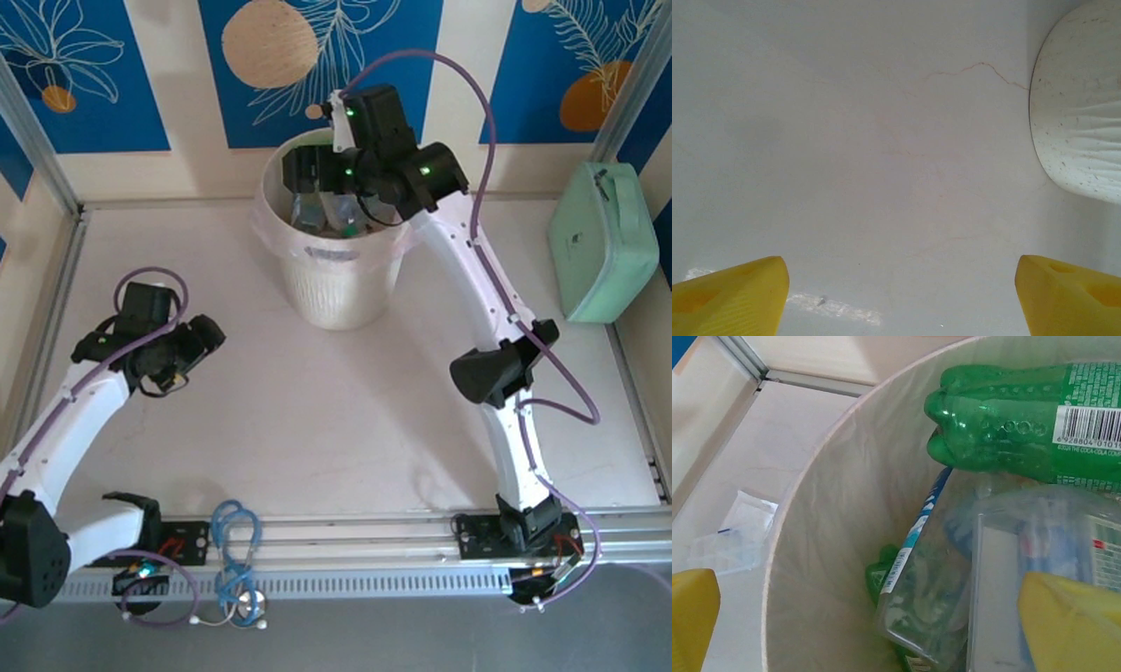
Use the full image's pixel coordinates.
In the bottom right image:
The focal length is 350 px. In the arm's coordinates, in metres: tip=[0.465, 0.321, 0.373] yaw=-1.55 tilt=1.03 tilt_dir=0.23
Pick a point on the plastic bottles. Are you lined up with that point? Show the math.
Plastic bottles: pixel (1034, 423)
Where the gripper would land if it went straight down: (933, 624)
Offset right in the image ≈ 0.062 m
Offset up in the image ≈ 0.079 m
Image right, in the arm's axes = (cos(yaw), sin(yaw)) = (cos(-1.55), sin(-1.55)) = (0.021, -1.000)
Image up, in the arm's axes = (-sin(yaw), cos(yaw)) = (1.000, 0.021)
Move = offset right × image right + offset up × image up = 0.062 × (0.021, -1.000) + 0.079 × (1.000, 0.021) = (0.080, -0.060) m
Target = tip + move = (0.465, 0.321) + (0.080, -0.060) = (0.545, 0.261) m
Distance to move = √(0.080² + (-0.060)²) = 0.100 m
Lined up (within 0.02 m)? 0.100 ≥ 0.02, so no
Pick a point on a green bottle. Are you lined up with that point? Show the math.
Green bottle: pixel (998, 423)
Where the gripper would land if it went straight down: (933, 624)
Offset right in the image ≈ 0.047 m
Offset up in the image ≈ 0.085 m
Image right, in the arm's axes = (cos(yaw), sin(yaw)) = (cos(-1.55), sin(-1.55)) = (0.021, -1.000)
Image up, in the arm's axes = (-sin(yaw), cos(yaw)) = (1.000, 0.021)
Move = offset right × image right + offset up × image up = 0.047 × (0.021, -1.000) + 0.085 × (1.000, 0.021) = (0.086, -0.045) m
Target = tip + move = (0.465, 0.321) + (0.086, -0.045) = (0.551, 0.276) m
Distance to move = √(0.086² + (-0.045)²) = 0.097 m
Lined up (within 0.02 m)? 0.097 ≥ 0.02, so no
